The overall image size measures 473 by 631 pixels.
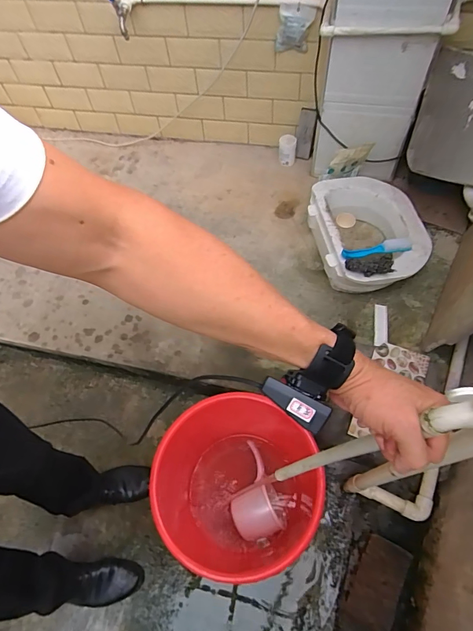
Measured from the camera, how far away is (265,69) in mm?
1476

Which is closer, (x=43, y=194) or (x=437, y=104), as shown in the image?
(x=43, y=194)

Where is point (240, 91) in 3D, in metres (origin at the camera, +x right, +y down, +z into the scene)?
(0.016, -0.909, 1.560)

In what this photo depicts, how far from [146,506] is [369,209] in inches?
48.45

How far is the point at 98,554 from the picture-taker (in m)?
1.048

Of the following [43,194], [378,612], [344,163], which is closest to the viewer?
[43,194]

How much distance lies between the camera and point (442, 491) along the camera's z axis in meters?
0.953

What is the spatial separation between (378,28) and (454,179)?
525 mm

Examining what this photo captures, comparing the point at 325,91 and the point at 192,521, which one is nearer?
the point at 192,521

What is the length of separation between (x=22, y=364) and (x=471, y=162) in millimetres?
1676

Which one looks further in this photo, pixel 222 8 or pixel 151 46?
pixel 151 46

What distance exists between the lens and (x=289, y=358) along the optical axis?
34.9 cm

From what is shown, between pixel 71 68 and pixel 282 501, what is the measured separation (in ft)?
6.013

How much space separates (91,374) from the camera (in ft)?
4.312

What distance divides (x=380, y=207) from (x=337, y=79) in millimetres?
458

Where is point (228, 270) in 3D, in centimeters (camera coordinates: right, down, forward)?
(-0.7, -3.7, 31.6)

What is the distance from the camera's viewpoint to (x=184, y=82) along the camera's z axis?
157.2 centimetres

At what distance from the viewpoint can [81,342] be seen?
1.274 metres

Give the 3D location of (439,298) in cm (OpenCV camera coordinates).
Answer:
(69.7, -5.8, 131.7)

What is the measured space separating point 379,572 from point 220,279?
0.948 meters

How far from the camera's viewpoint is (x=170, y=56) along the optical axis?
149.2cm

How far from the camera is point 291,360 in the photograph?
0.350 metres

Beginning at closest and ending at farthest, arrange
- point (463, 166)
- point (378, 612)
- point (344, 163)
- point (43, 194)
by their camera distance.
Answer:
1. point (43, 194)
2. point (378, 612)
3. point (463, 166)
4. point (344, 163)
